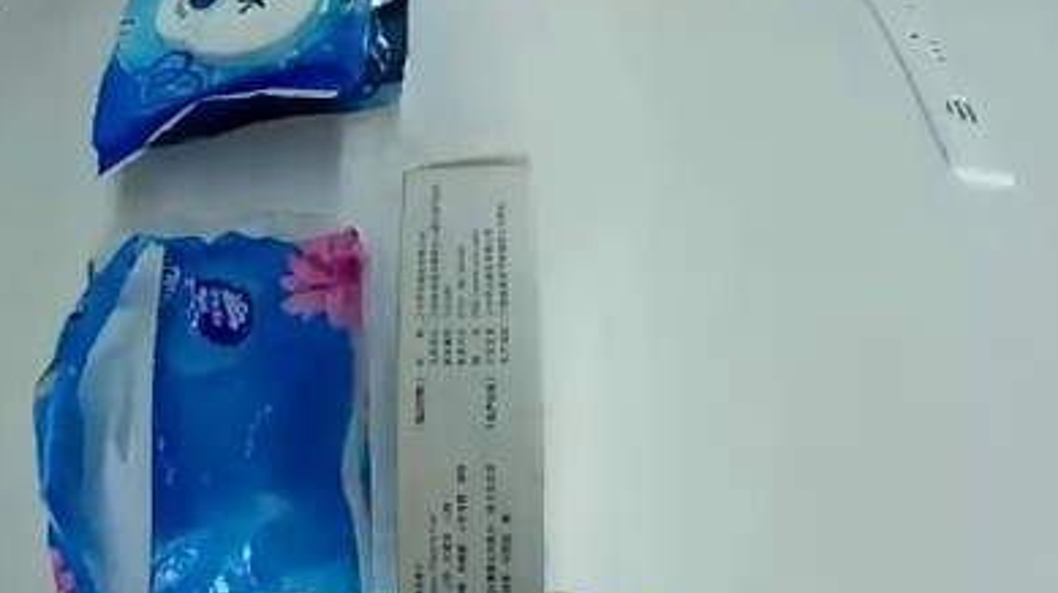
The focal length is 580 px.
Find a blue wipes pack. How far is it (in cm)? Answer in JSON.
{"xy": [199, 412], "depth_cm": 11.7}
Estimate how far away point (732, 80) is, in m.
0.200
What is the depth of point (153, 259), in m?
0.131
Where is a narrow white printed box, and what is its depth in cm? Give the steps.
Location: (471, 548)
Edge pixels: (398, 448), (539, 448)
Size in pixels = 539 - 398 = 141 px
True size ~ 2.6 cm
Distance = focal length * true size / size in pixels = 580 * 2.6 / 141 = 10.7 cm
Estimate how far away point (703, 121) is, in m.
0.195
